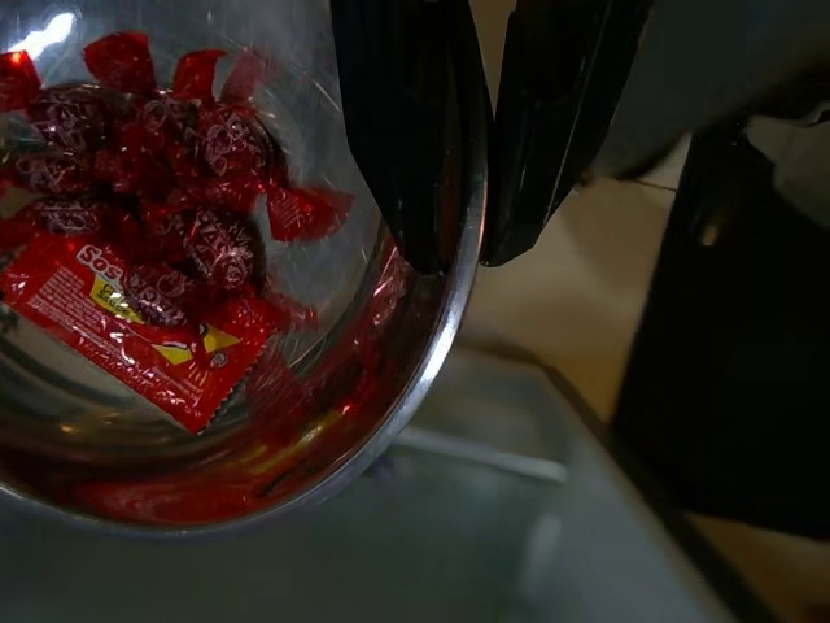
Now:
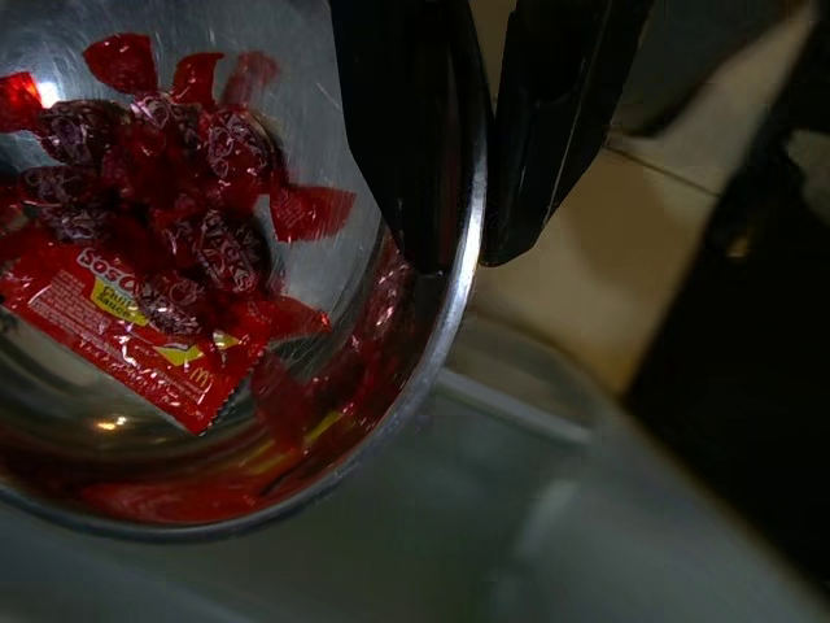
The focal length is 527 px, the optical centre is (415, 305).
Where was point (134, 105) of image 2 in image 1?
moved
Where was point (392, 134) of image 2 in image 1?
on the gripper
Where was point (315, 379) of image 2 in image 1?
moved
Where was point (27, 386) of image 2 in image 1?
moved
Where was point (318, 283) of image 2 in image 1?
moved
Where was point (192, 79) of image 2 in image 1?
moved
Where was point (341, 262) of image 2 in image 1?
moved
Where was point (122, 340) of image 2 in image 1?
moved
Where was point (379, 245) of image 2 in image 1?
moved
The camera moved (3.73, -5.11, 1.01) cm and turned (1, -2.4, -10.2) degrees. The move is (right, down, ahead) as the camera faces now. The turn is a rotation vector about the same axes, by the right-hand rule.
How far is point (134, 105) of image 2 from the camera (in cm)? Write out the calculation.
Match in image 1: it moved, so can't triangulate
Depth: about 14.3 cm
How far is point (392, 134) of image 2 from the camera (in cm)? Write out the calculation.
Match in image 1: it moves with the camera, so can't triangulate
Depth: about 7.4 cm
